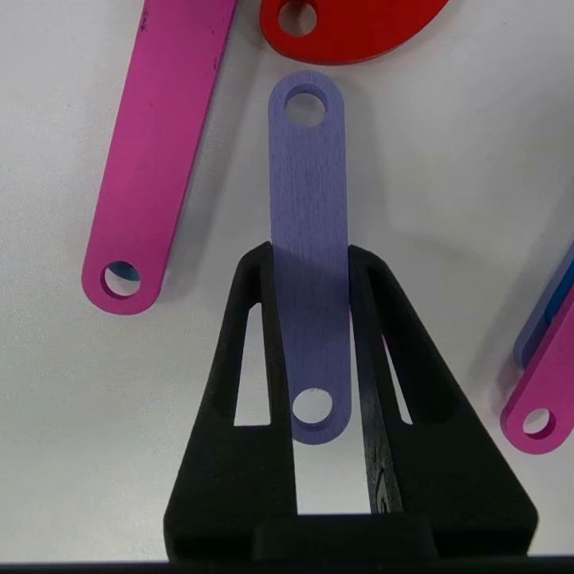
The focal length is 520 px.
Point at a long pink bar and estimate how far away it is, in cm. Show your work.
Position in the image: (186, 25)
Opposite edges: (112, 140), (193, 161)
Size in pixels = sqrt((193 - 112)**2 + (161 - 140)**2) = 84 px
Physical size ~ 2.0 cm
Depth = focal length * physical size / size in pixels = 520 * 2.0 / 84 = 12.4 cm
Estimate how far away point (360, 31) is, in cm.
12.3
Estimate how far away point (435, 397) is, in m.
0.086
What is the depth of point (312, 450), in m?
0.154
